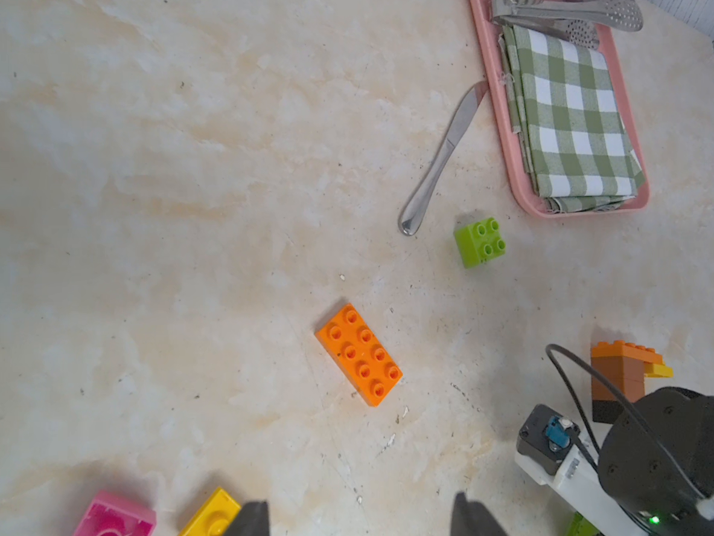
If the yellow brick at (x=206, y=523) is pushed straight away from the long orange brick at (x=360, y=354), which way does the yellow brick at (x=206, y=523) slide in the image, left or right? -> left
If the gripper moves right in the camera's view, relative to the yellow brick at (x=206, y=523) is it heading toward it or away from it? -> away from it
